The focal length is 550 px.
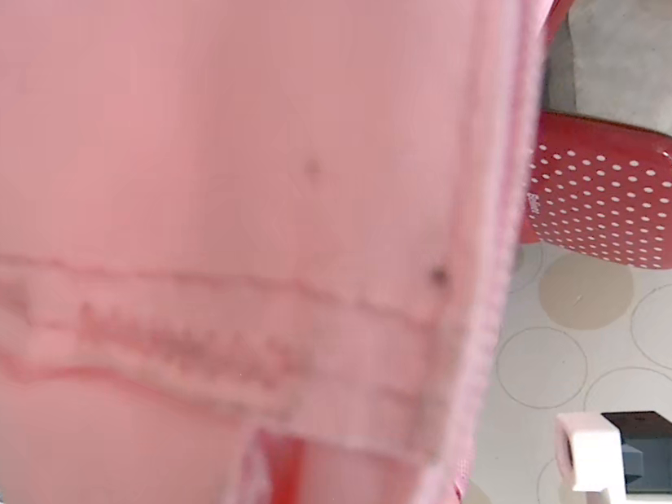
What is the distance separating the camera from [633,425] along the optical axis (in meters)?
0.30

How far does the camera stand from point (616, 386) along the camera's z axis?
2.595 ft

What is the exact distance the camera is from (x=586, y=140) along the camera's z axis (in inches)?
21.87

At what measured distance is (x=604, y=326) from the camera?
82.3 centimetres

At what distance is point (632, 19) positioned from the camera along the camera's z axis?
0.58 meters

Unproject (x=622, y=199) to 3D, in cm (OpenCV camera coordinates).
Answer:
(25.5, -4.0, 59.7)

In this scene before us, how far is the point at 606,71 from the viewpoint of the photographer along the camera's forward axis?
56.8cm

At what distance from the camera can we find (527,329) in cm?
85.3

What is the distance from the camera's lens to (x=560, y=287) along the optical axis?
2.822 feet

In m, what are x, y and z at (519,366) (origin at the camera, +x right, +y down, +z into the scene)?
(0.246, 0.156, 0.838)

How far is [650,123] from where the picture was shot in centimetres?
53.4
